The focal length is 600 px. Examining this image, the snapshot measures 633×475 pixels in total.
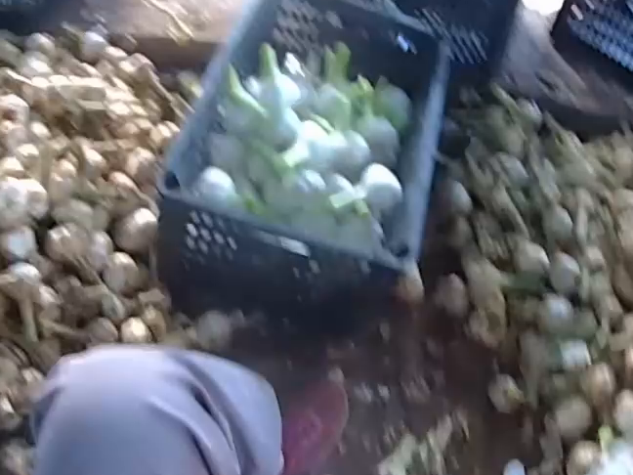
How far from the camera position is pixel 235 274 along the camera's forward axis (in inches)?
30.63

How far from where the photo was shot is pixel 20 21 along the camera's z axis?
44.18 inches

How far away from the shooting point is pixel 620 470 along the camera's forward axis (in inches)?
11.65

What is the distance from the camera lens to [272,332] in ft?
2.735

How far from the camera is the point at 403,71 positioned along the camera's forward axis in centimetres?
94.1

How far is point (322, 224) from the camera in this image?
777 mm

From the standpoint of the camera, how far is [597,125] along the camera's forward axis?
3.371 feet

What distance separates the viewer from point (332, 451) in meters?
0.753

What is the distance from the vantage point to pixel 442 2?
1.162 metres

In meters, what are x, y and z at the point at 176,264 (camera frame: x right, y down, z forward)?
(-0.184, 0.033, 0.779)
